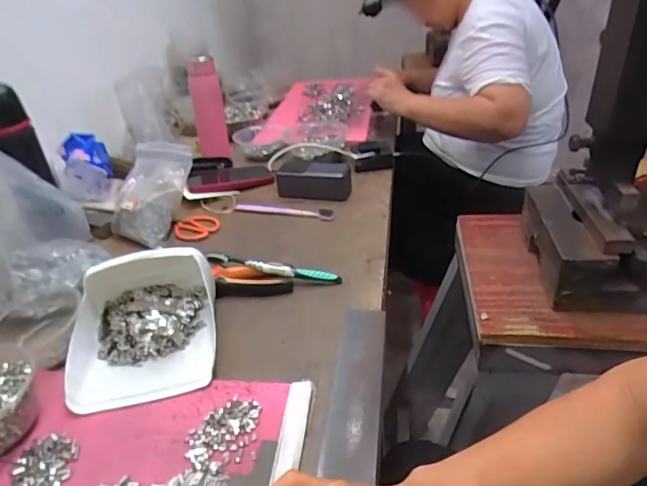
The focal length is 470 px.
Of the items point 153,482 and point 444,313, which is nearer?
point 153,482

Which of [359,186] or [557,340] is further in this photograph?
[359,186]

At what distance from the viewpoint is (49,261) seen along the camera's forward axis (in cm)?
63.4

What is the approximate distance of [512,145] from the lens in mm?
1054

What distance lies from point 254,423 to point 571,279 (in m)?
0.41

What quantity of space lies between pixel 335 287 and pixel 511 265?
267 mm

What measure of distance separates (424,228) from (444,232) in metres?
0.07

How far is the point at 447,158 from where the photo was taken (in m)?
1.17

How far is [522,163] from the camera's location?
1.10m

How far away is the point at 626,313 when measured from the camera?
0.58m

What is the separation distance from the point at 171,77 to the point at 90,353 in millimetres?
973

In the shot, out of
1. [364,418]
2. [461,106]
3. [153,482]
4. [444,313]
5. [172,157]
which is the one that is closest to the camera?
[153,482]

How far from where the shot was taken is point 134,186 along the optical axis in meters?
0.76

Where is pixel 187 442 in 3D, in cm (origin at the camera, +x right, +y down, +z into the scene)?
(-12.2, 17.9, 42.0)

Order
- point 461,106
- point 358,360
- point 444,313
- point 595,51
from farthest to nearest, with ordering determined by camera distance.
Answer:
1. point 595,51
2. point 461,106
3. point 444,313
4. point 358,360

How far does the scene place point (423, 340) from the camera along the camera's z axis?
36.94 inches

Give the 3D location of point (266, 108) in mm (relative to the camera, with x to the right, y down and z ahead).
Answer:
(-155, -368, 1277)

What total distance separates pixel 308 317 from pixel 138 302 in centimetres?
20.4

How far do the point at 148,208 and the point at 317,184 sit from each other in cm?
28.6

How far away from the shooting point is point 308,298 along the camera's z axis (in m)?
0.60

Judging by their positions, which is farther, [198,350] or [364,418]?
[198,350]

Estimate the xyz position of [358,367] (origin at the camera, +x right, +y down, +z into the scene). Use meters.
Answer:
(0.037, 0.130, 0.489)

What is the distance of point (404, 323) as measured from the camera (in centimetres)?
144.8
